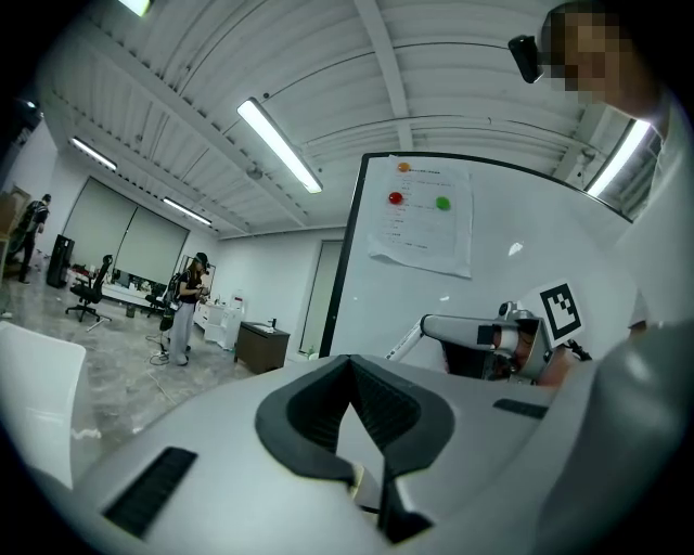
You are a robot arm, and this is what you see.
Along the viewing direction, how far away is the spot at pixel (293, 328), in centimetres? roughly 278.2 centimetres
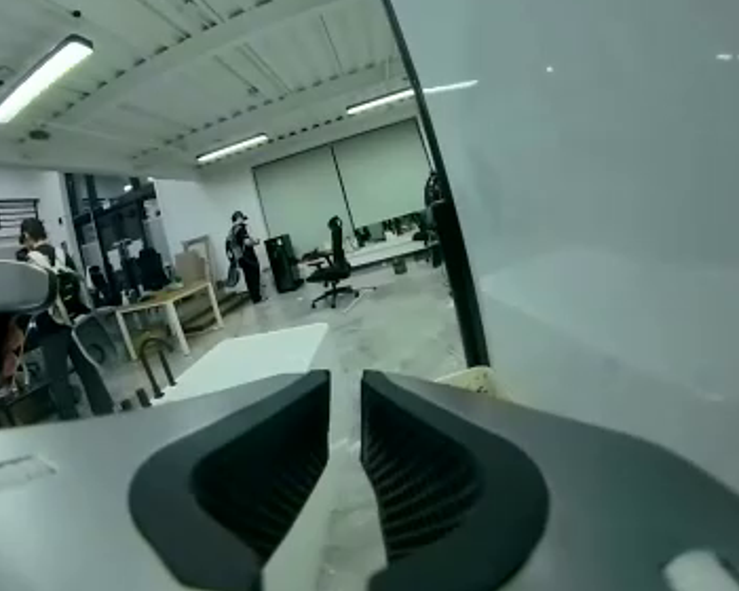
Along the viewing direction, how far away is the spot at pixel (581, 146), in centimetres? roughly 10.1 centimetres
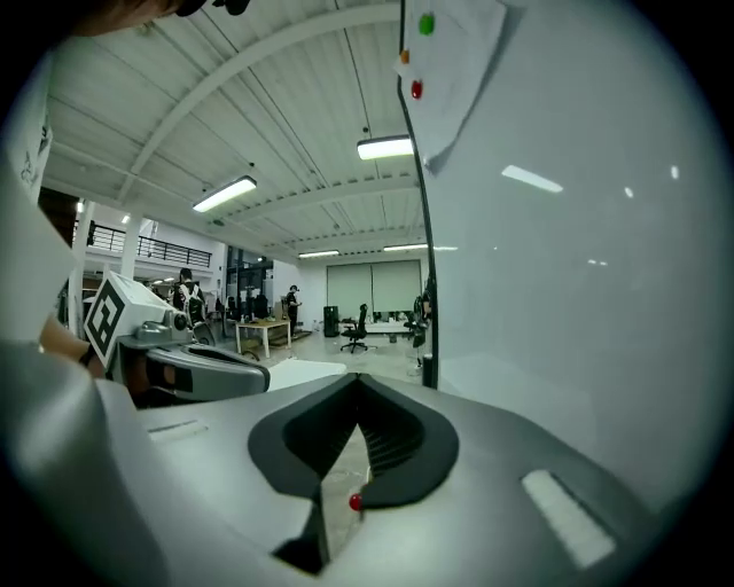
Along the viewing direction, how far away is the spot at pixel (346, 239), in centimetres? roughly 411.8 centimetres
